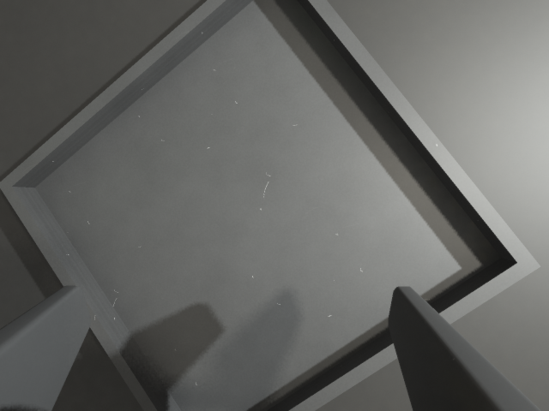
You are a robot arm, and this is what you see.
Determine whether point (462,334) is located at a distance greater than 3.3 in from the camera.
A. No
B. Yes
B.
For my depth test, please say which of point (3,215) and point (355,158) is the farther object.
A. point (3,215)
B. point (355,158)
A.
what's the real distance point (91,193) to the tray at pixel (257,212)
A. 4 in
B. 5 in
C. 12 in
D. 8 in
A.
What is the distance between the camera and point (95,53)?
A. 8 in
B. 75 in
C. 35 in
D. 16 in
A.
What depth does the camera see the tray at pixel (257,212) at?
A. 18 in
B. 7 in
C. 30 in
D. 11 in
B.
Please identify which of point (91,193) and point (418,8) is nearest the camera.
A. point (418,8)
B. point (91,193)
A.
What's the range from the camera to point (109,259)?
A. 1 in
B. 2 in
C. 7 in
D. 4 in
C.
